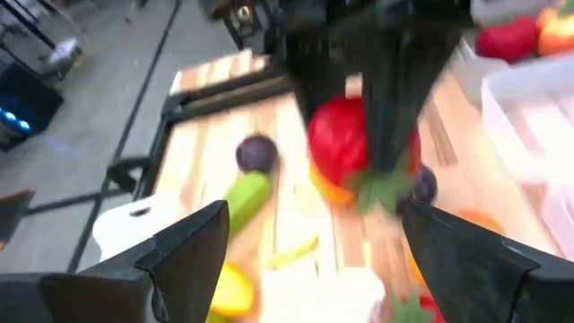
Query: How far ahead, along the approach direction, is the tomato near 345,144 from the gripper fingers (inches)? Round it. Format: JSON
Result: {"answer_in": 2}
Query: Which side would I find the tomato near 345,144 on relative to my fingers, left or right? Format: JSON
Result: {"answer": "right"}
